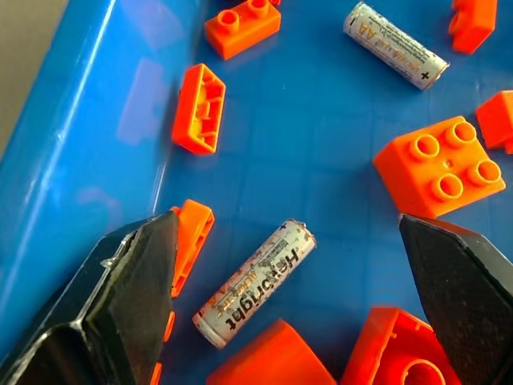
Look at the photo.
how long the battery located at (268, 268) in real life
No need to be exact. 0.05 m.
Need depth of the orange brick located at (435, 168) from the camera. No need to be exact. 0.11 m.
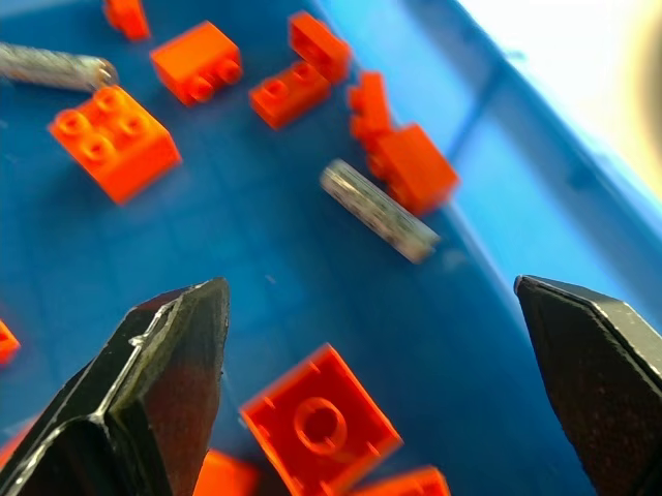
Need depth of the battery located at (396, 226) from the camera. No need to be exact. 0.14 m.
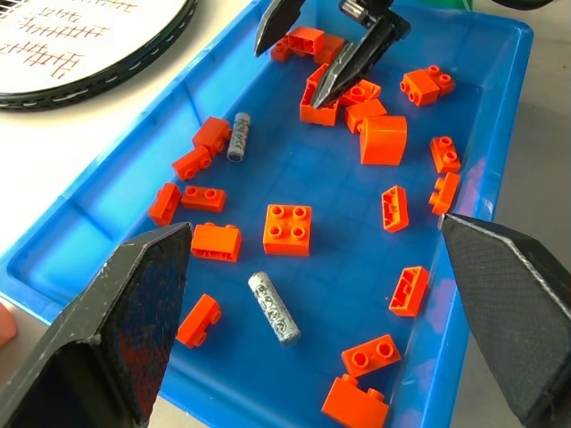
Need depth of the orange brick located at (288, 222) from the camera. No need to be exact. 0.23 m.
